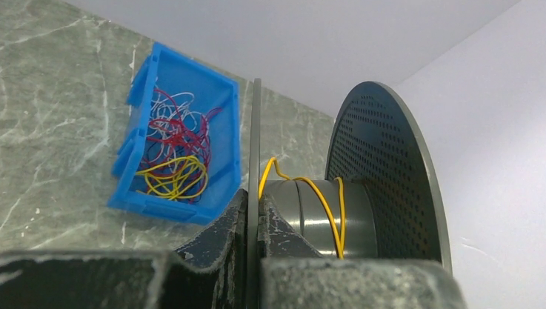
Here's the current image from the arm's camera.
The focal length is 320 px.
**Let me know the depth of the spot at pixel 285,133. In centimetres, please. Return JSON.**
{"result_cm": 78.9}

**The spot at pixel 190,65 is how far from the camera? In centimetres, please. Return JSON.**
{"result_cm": 51.4}

**Any idea how far the spot at pixel 518,19 is from the spot at pixel 438,8? In centimetres, please. Return JSON.**
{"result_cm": 18.0}

**distance from camera to the spot at pixel 518,19? In centimetres, please. Return JSON.**
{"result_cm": 71.1}

**What is the depth separation between the spot at pixel 262,227 and the spot at pixel 41,157, the farther of the two? In centimetres, please. Return JSON.**
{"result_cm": 30.7}

